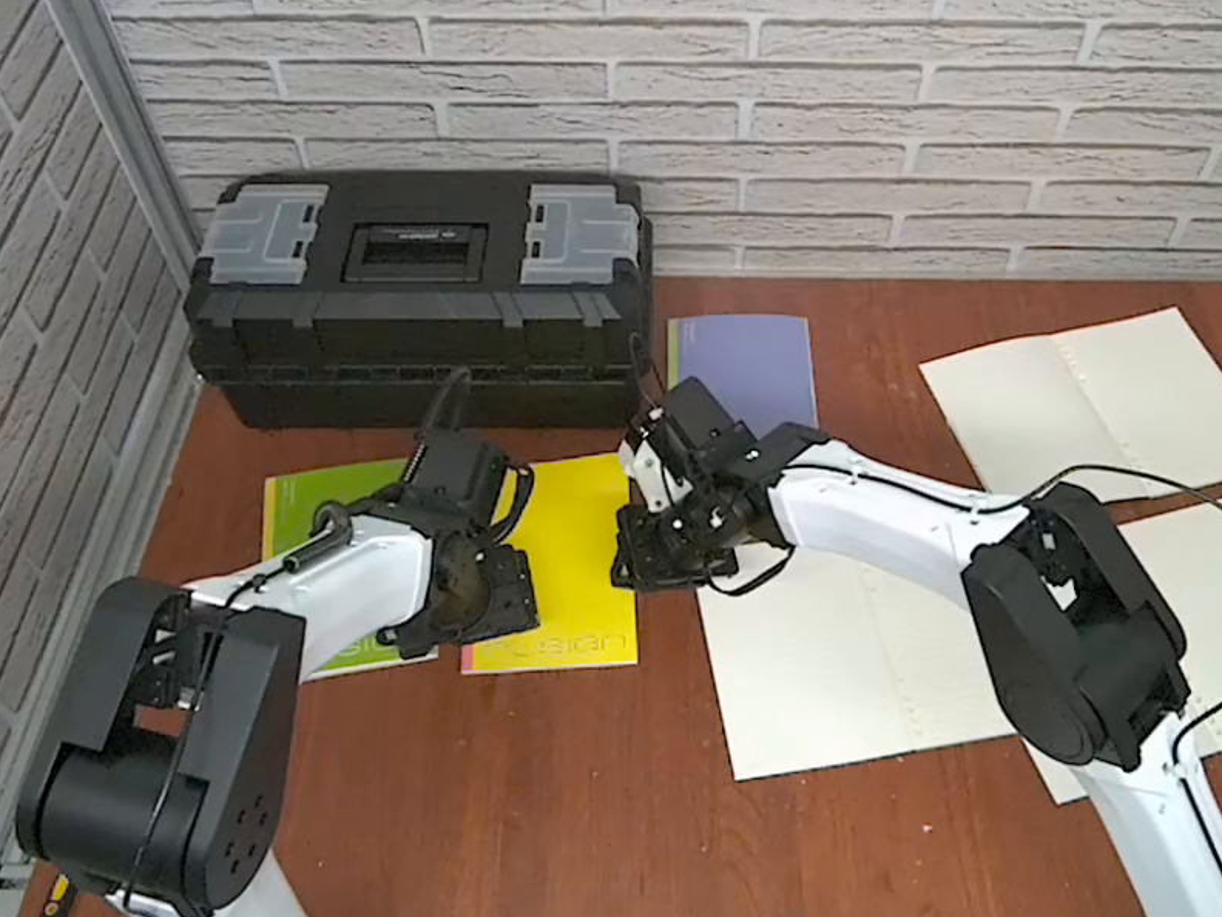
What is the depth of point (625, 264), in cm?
100.4
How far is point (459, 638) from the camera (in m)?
0.86
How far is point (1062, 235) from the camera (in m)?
1.23
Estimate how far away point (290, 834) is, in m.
0.86
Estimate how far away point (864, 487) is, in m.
0.69
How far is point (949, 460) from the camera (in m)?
1.08
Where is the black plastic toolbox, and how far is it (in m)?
(334, 298), 0.971 m
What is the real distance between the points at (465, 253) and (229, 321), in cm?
21.0
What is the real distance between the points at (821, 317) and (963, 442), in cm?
20.8
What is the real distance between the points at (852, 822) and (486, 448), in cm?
40.5
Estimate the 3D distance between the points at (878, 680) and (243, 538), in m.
0.58
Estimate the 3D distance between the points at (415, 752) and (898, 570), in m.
0.45
